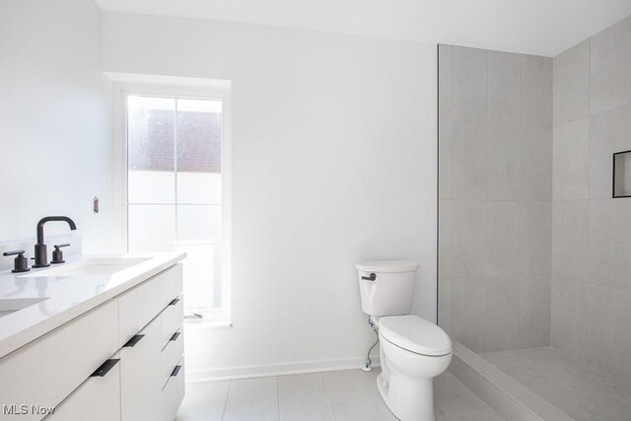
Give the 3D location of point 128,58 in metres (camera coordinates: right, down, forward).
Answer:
(-1.18, -0.96, 1.74)

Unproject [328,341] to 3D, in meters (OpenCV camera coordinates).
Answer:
(0.09, 0.93, 1.95)

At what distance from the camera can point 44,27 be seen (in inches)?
50.4

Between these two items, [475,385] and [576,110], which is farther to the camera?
[576,110]

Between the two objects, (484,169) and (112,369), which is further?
(484,169)

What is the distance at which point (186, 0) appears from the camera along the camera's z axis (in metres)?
1.62

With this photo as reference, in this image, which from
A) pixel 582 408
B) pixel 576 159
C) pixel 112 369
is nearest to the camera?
pixel 112 369

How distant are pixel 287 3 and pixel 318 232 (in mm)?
1438

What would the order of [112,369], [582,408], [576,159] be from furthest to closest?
[576,159], [582,408], [112,369]

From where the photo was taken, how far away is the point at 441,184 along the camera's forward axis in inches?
81.7

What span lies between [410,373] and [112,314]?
4.39 ft

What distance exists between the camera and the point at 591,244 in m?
1.97

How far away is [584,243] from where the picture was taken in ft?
6.59

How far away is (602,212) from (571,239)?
0.28m

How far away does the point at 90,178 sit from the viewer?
5.32ft

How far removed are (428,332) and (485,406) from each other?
0.61 meters

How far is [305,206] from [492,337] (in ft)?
5.89

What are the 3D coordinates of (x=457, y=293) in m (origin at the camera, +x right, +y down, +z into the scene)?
(1.09, 0.64, 2.11)

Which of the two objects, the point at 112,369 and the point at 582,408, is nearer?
the point at 112,369

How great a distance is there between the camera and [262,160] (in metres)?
1.87

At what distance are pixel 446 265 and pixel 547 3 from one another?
5.88ft

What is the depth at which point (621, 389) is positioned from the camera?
1.72m

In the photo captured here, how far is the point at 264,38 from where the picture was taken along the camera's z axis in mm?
1852
